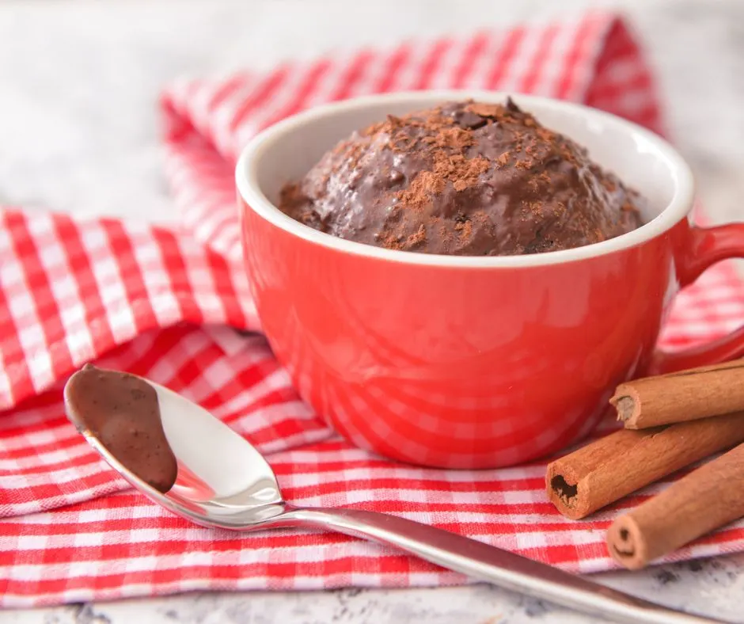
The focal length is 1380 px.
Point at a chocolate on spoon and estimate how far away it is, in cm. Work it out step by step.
Location: (123, 421)
Edges: (79, 370), (174, 481)
Apparent size = √((174 − 79)² + (481 − 370)²) = 146 px
True size ≈ 2.9 cm
Depth = focal length × true size / apparent size = 1380 × 2.9 / 146 = 27.4 cm
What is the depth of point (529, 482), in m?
0.270
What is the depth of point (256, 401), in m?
0.295
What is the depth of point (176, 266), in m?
0.321
